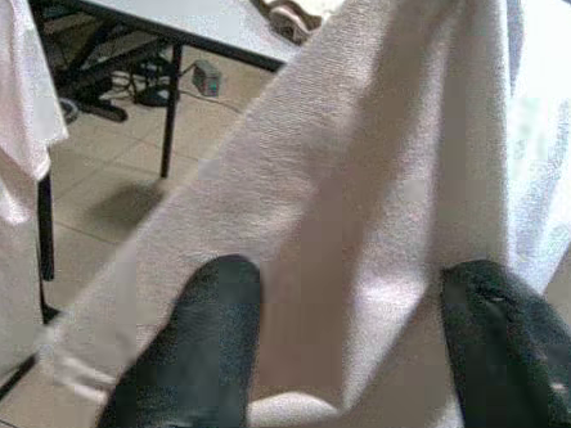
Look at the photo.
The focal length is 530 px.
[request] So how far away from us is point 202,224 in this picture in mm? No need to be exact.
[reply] 108
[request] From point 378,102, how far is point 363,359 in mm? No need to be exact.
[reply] 50
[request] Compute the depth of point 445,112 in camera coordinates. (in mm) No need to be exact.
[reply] 92
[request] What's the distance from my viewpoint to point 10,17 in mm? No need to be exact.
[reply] 713
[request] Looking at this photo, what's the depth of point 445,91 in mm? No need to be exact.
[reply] 91
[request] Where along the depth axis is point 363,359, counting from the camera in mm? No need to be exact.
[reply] 104
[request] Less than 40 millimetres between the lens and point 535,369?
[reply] no
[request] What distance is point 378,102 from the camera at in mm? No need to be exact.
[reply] 96
